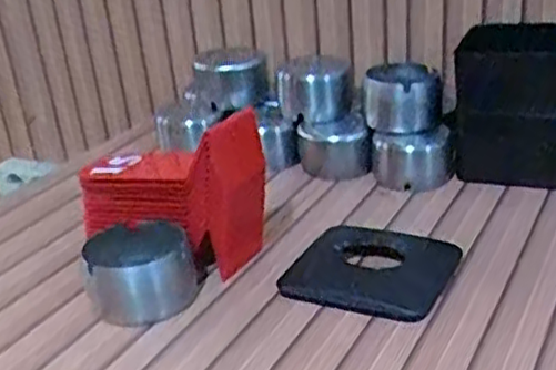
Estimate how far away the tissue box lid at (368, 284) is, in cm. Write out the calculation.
Edges: (298, 257), (447, 286)
Real size ≈ 12.4 cm
Size in pixels = √((447 - 298)² + (286 - 257)²) = 152 px
Focal length ≈ 760 px
Depth = focal length · real size / size in pixels = 760 · 12.4 / 152 = 62.0 cm
